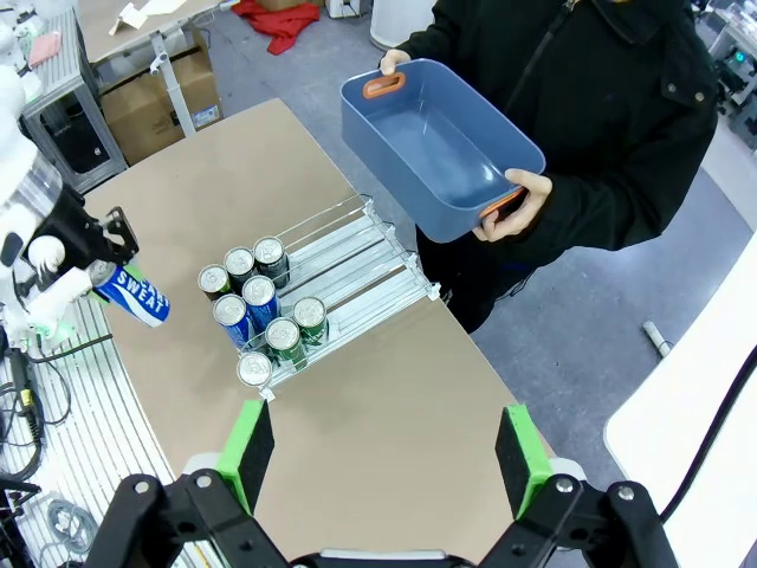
Find the true width of the dark can seen at (272, 259). (Unit: m) Roughly is fine. Leave out the unit. -> 0.05
Measure the blue can seen at (127, 289) to the blue bin seen at (429, 136), straight line. (Unit: m) Roughly is fine. Leave out the unit. -> 0.51
Next: the blue can seen at (127, 289) or the dark can seen at (272, 259), which is closer to the camera? -> blue can
